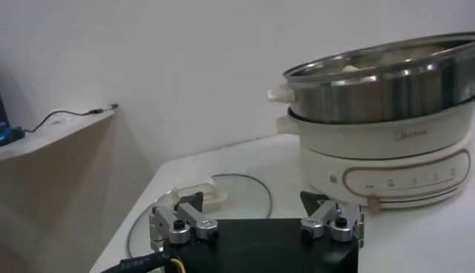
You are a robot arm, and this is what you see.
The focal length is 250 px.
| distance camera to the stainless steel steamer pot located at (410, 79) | 289 mm. |
